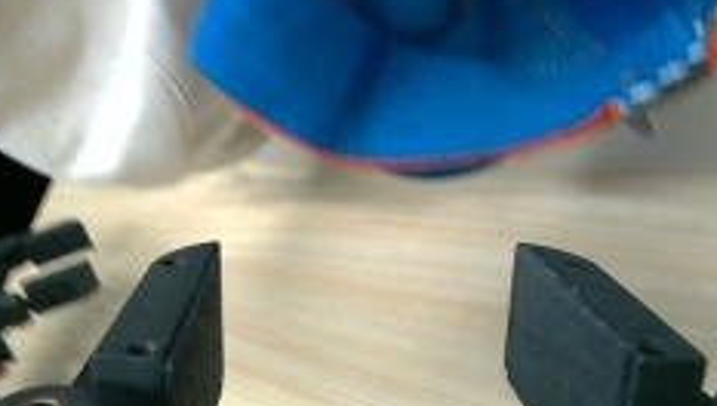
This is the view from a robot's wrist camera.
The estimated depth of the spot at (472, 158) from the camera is 16.4 cm.
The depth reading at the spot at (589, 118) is 15.4 cm.
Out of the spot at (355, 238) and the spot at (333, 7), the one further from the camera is the spot at (355, 238).
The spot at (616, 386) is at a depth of 7.3 cm.
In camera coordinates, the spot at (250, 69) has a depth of 15.9 cm.
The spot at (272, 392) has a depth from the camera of 31.9 cm.
